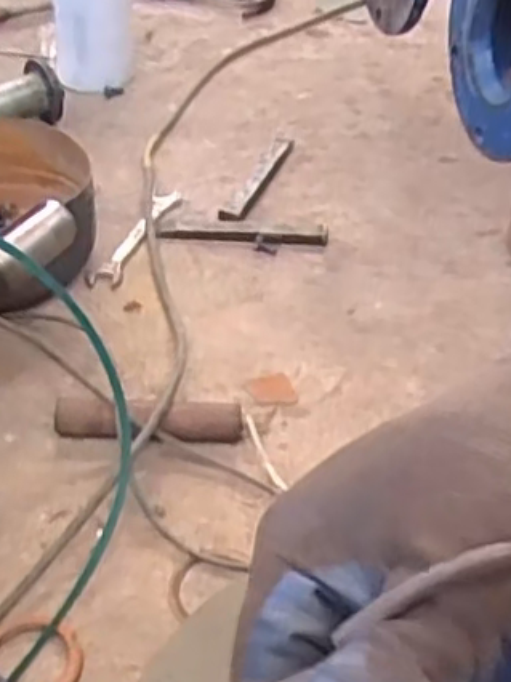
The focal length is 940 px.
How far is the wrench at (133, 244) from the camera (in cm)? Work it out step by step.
Edges: (171, 192), (91, 287)
Actual span parallel to the image plane ≈ 15.5 cm
Span in pixels = √((171 − 91)² + (287 − 192)²) = 124 px
Distance = focal length × actual span / span in pixels = 940 × 15.5 / 124 = 117.5 cm
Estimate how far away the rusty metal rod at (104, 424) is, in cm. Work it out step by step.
Edges: (53, 416), (243, 423)
Actual span parallel to the image plane ≈ 18.2 cm
Span in pixels = √((243 − 53)² + (423 − 416)²) = 190 px
Distance = focal length × actual span / span in pixels = 940 × 18.2 / 190 = 90.0 cm
